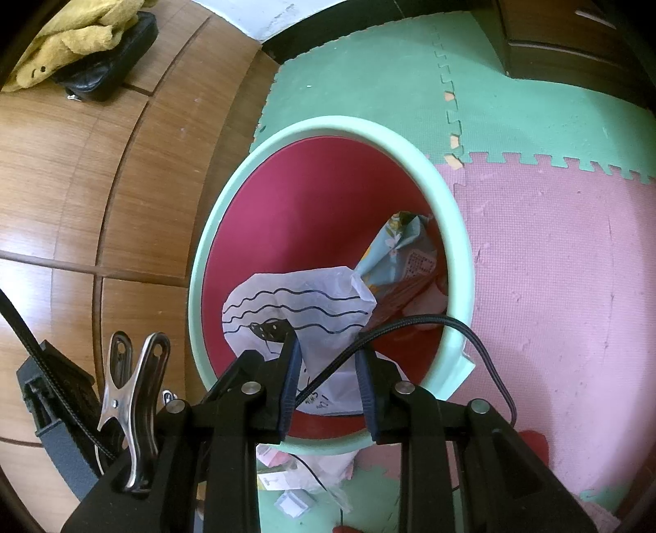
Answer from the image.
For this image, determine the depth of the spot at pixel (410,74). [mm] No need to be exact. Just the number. 383
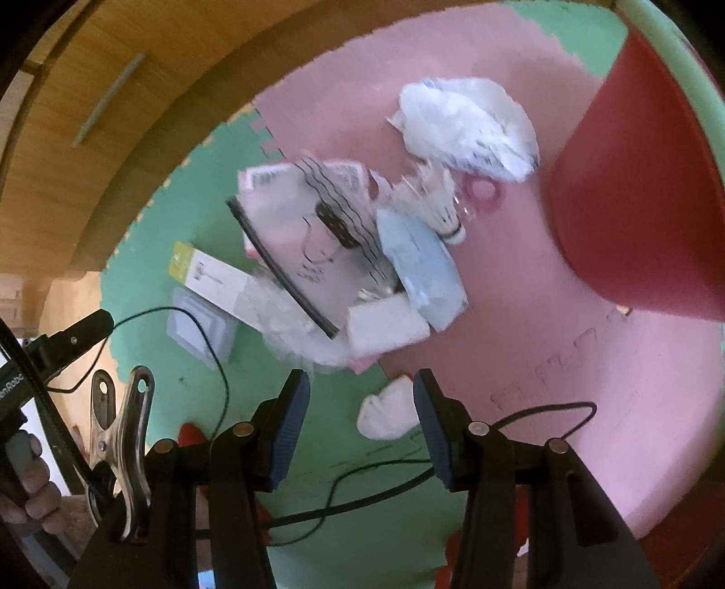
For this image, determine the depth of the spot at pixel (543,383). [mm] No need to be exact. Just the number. 247
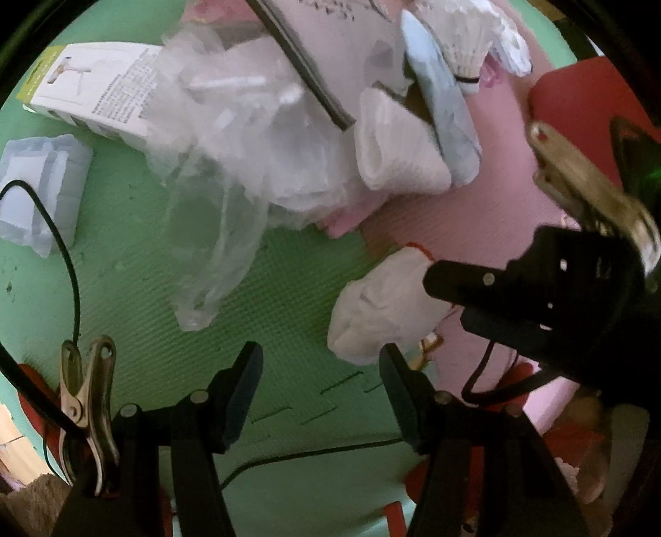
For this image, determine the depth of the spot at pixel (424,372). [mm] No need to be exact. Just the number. 175
